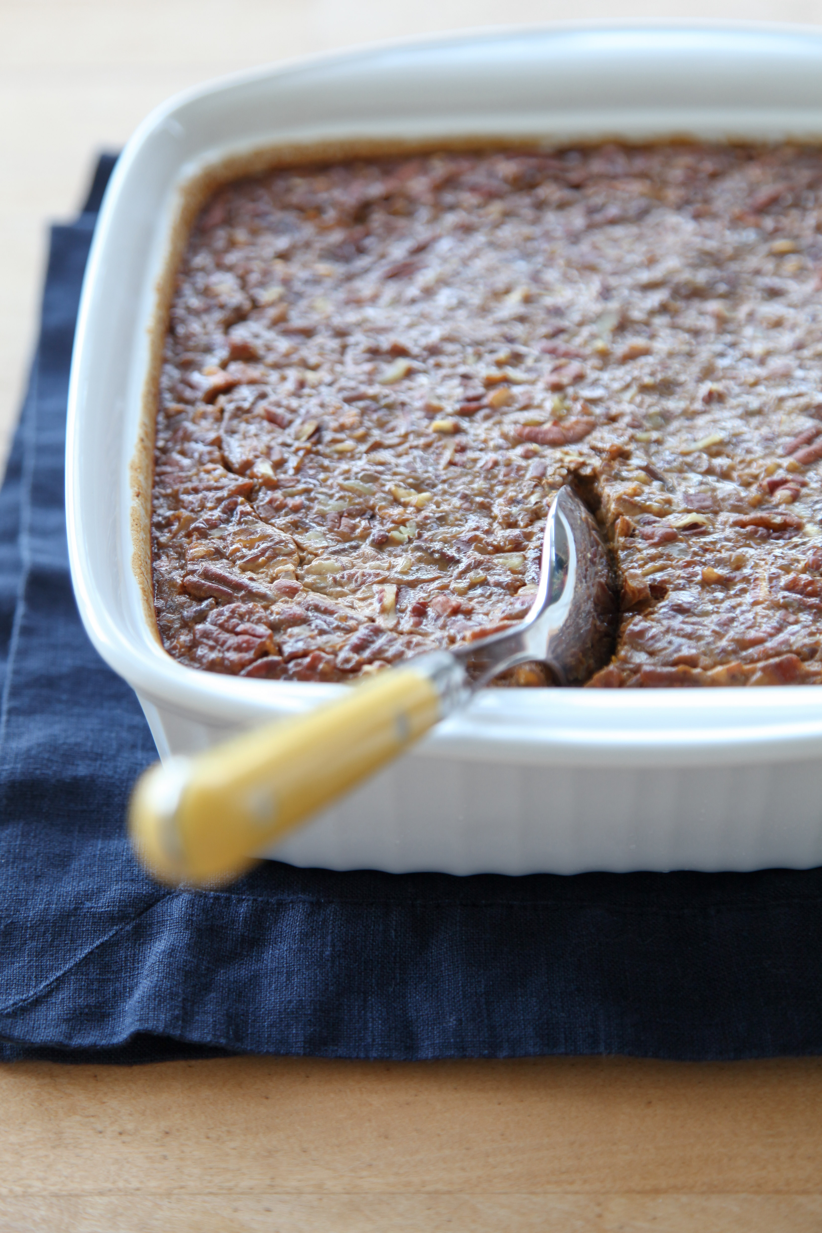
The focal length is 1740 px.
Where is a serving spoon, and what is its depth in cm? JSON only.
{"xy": [366, 720], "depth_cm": 47.7}
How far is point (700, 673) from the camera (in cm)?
61.8
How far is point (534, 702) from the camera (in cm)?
57.1
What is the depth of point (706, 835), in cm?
61.3
